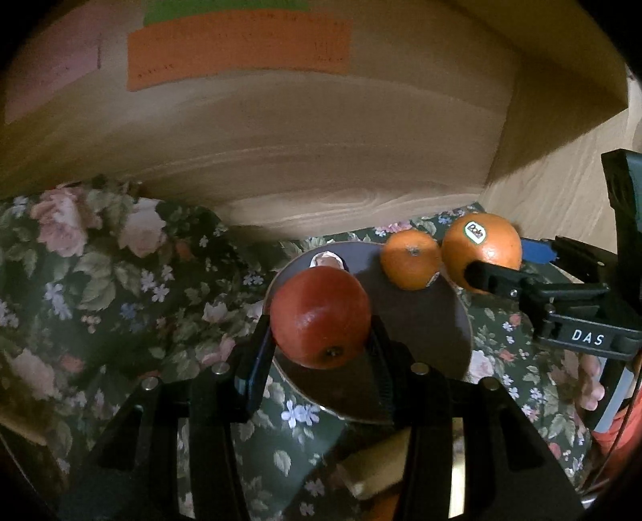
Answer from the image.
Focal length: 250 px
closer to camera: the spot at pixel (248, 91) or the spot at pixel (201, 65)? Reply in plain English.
Closer: the spot at pixel (201, 65)

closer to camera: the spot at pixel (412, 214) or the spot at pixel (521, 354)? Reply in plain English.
Closer: the spot at pixel (521, 354)

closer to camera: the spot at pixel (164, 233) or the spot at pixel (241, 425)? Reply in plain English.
Closer: the spot at pixel (241, 425)

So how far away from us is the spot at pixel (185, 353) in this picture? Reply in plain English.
16.9 centimeters or so.

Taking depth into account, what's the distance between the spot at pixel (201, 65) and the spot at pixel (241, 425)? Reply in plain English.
Straight line: 28.5 centimeters.

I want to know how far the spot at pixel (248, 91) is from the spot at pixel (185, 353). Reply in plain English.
Roughly 22.9 centimeters in a straight line.

